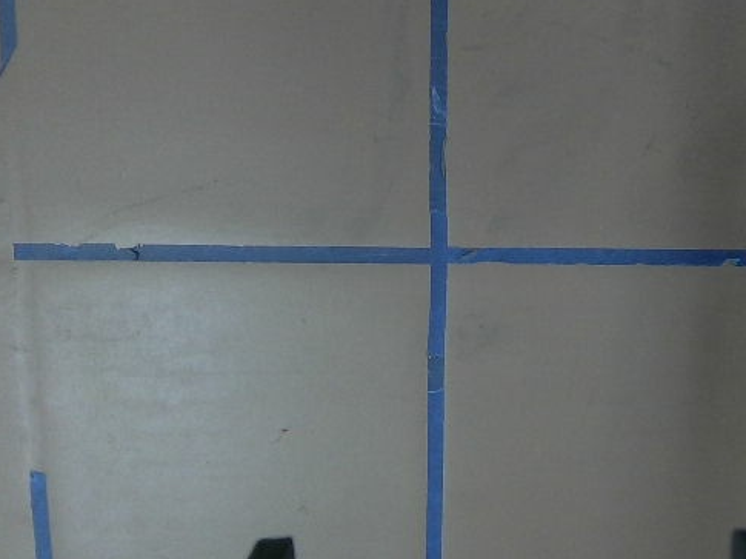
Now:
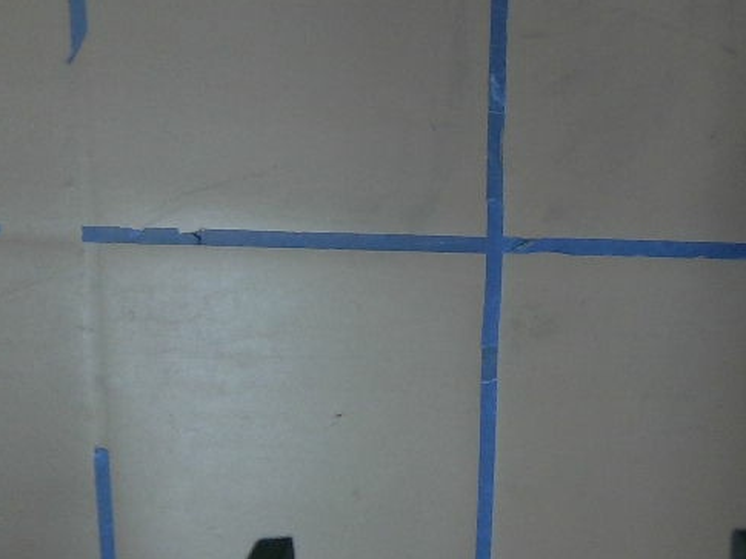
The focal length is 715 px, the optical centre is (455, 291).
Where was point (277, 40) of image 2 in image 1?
[214, 52]
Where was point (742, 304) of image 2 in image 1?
[680, 309]
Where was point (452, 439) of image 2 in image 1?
[401, 450]
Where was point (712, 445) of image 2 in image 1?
[656, 448]
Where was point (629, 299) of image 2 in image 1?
[572, 307]
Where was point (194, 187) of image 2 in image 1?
[131, 201]
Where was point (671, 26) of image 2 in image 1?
[606, 39]
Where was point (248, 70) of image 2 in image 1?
[185, 82]
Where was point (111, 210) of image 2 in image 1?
[44, 226]
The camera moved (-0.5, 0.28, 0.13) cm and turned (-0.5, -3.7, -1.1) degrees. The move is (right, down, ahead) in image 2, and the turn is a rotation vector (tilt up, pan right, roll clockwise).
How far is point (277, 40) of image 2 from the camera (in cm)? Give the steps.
In image 1: (214, 52)
Lens distortion: small
Without the rotation = (214, 52) rotated by (0.5, 3.7, 1.1) degrees = (268, 46)
Parallax in x = 268 − 277 = -9 px, too small to triangulate
Estimated depth ≈ 42.1 cm
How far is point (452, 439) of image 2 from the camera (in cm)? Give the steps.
In image 1: (401, 450)
Lens distortion: small
Without the rotation = (401, 450) rotated by (0.5, 3.7, 1.1) degrees = (444, 442)
Parallax in x = 444 − 452 = -8 px, too small to triangulate
Estimated depth ≈ 45.2 cm
